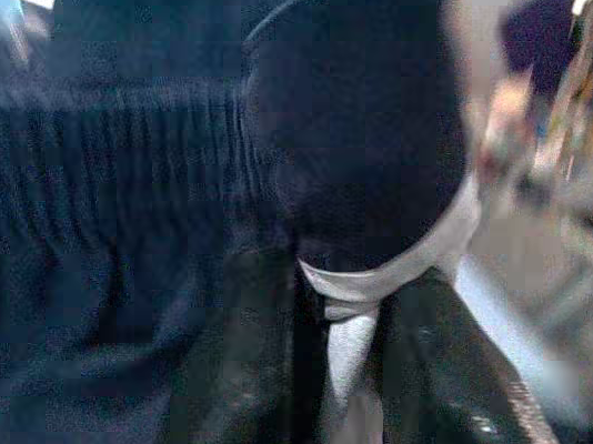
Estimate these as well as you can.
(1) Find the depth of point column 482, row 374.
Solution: 58 mm
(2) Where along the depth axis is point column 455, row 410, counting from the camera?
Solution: 56 mm
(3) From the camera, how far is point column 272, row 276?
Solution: 68 mm
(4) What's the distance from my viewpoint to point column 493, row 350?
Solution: 61 mm
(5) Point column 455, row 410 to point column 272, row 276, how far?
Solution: 31 mm
